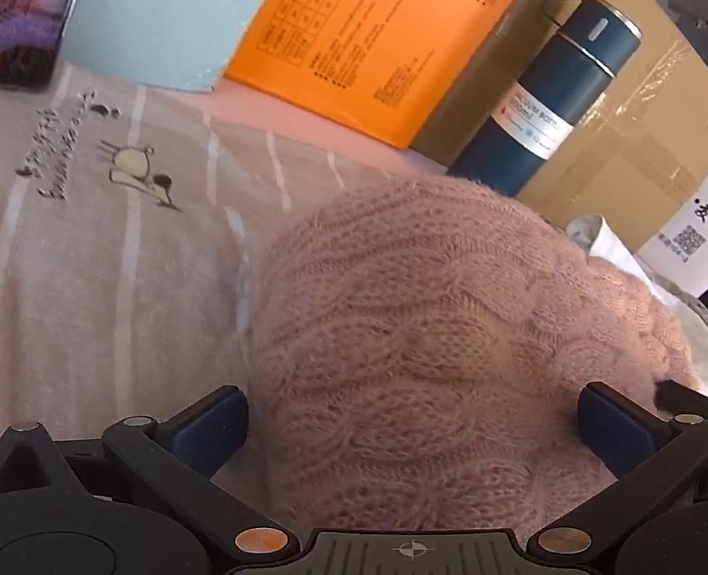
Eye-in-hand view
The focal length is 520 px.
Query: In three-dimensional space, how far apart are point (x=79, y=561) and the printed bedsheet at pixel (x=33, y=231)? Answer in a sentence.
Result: The actual distance between point (x=79, y=561) and the printed bedsheet at pixel (x=33, y=231) is close to 13.5 centimeters.
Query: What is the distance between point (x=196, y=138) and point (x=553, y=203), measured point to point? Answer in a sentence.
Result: A straight line from point (x=196, y=138) to point (x=553, y=203) would be 44.5 centimeters long.
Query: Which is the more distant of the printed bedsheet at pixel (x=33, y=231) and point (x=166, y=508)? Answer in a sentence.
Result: When the printed bedsheet at pixel (x=33, y=231) and point (x=166, y=508) are compared by camera distance, the farther is the printed bedsheet at pixel (x=33, y=231).
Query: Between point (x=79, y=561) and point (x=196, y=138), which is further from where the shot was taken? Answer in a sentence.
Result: Comparing how far point (x=196, y=138) and point (x=79, y=561) are from the camera, the farther is point (x=196, y=138).
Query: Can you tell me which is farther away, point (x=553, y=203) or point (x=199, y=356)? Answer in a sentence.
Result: Between point (x=553, y=203) and point (x=199, y=356), the greater distance from the camera belongs to point (x=553, y=203).
